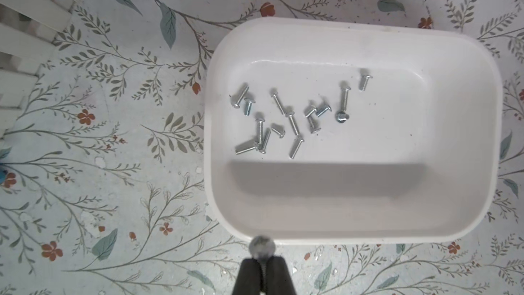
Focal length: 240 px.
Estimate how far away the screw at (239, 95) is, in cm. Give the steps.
Real size ≈ 2.5 cm
Opposite edges: (234, 107), (245, 84)
Size in pixels = √((245 − 234)² + (107 − 84)²) = 25 px
Depth = focal length × real size ÷ size in pixels = 240 × 2.5 ÷ 25 = 24.0 cm
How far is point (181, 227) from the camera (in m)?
0.25
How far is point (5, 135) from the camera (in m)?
0.23
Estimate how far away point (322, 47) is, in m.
0.22
